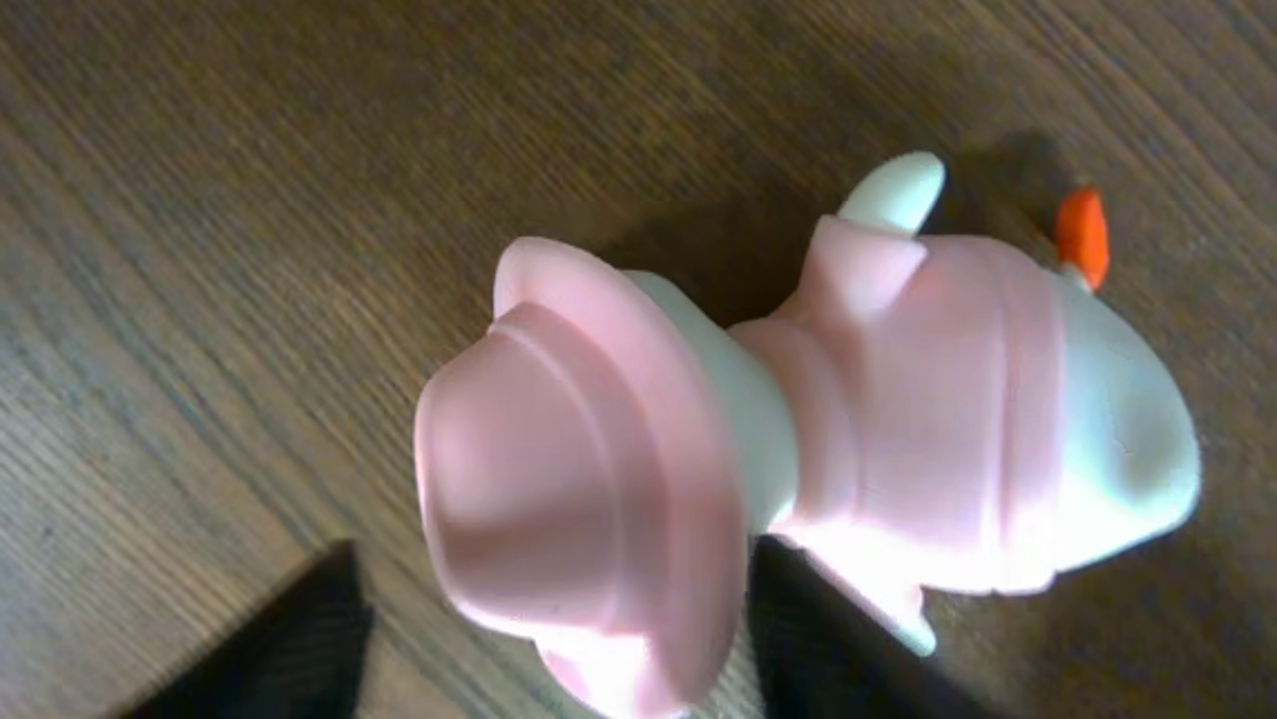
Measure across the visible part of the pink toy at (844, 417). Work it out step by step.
Real size ≈ 9.7 cm
Edges: (421, 518), (1147, 345)
Size in pixels = sqrt((1147 - 421)^2 + (518 - 345)^2) = 746 px
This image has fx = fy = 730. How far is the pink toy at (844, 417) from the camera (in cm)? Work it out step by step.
Depth = focal length * real size / size in pixels = 730 * 9.7 / 746 = 9.5 cm
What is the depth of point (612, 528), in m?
0.081
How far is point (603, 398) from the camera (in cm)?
8.2
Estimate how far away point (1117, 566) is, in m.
0.141
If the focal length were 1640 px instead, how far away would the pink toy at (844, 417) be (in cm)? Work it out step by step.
Depth = focal length * real size / size in pixels = 1640 * 9.7 / 746 = 21.3 cm
